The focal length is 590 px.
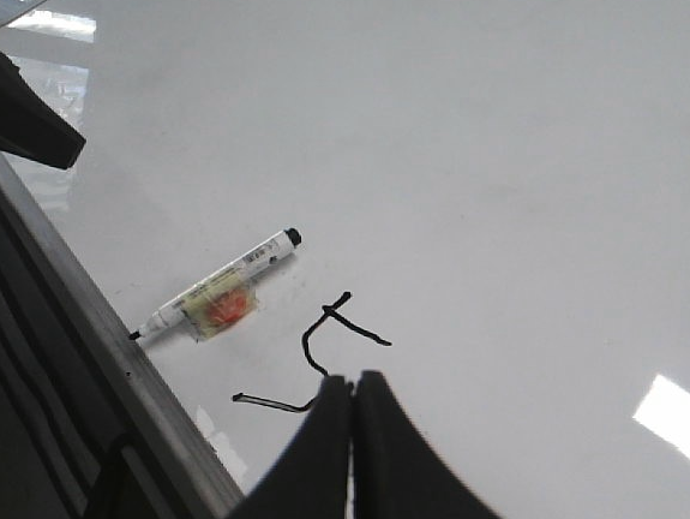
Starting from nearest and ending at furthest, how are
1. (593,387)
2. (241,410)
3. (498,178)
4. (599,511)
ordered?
(599,511), (593,387), (241,410), (498,178)

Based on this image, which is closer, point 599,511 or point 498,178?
point 599,511

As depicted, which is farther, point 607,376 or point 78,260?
point 78,260

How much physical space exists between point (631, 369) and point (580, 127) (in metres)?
0.19

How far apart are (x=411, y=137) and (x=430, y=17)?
0.494ft

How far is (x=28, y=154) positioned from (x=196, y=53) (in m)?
0.31

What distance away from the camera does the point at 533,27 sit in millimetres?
495

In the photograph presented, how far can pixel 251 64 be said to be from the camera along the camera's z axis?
0.58 m

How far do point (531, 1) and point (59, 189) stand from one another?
1.493 ft

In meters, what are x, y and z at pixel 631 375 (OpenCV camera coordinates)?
(0.154, 0.062, 0.315)

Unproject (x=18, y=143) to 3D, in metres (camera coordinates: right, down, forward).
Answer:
(-0.185, -0.066, 0.342)

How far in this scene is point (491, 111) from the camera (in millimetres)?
455

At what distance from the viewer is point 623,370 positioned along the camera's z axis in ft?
1.04

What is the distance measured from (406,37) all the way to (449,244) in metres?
0.24

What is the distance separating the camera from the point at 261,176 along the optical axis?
0.49 meters

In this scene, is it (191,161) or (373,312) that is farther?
(191,161)

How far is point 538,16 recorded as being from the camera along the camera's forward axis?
0.50 m

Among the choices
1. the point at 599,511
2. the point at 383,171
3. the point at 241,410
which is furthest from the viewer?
the point at 383,171

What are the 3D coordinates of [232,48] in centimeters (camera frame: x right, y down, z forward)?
(-11.5, -21.5, 60.5)

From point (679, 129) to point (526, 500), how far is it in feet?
0.88

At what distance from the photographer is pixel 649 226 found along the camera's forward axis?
0.36 m

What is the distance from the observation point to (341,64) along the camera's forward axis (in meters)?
0.54

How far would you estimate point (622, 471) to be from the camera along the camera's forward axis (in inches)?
11.45
